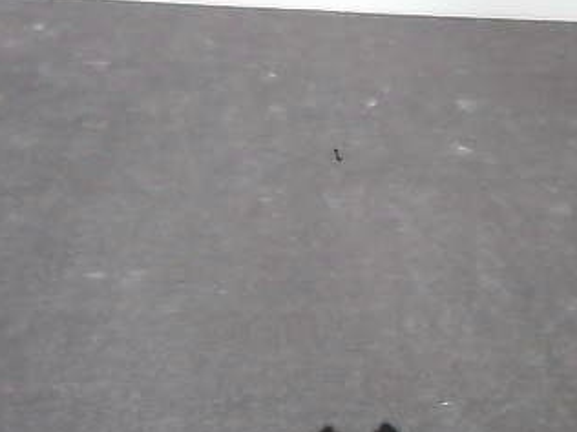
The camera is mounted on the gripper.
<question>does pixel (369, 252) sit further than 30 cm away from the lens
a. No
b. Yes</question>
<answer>b.</answer>
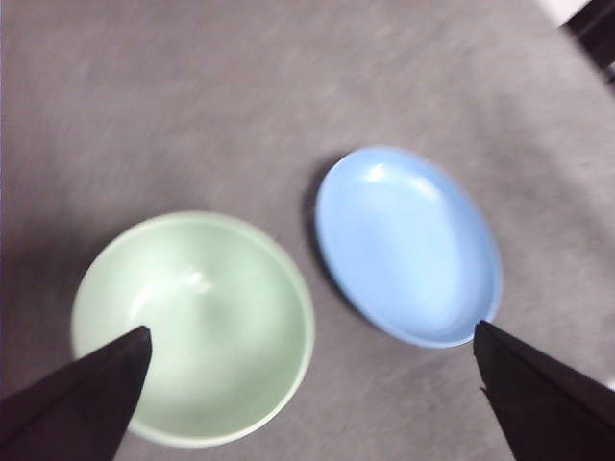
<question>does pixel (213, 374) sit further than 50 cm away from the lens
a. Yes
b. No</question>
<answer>b.</answer>
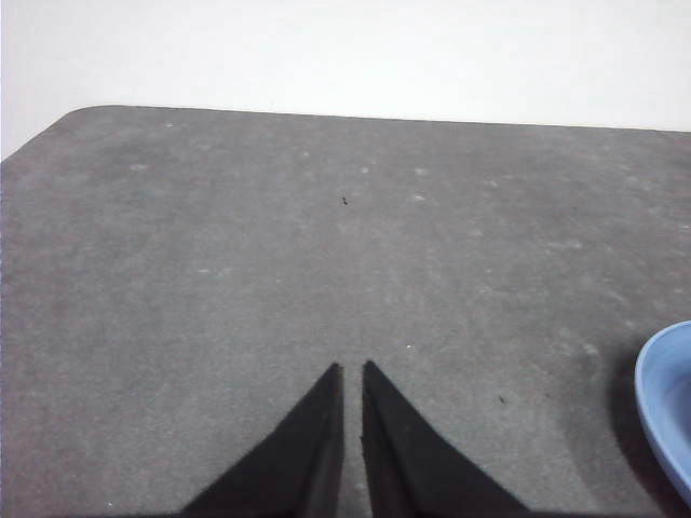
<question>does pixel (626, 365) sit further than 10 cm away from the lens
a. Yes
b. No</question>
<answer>a.</answer>
